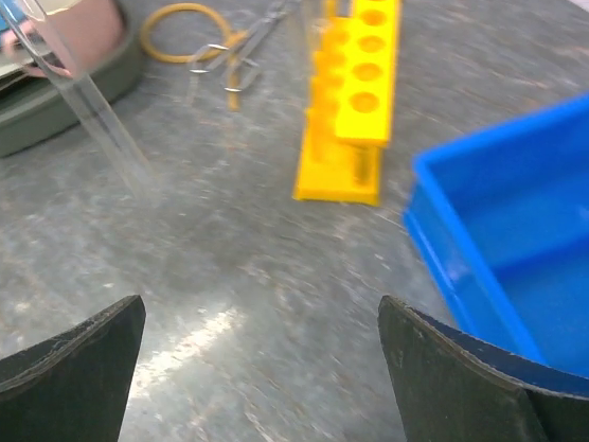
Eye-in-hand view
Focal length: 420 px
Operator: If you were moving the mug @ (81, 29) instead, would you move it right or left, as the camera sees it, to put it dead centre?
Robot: right
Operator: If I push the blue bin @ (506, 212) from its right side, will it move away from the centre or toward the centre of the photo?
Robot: toward the centre
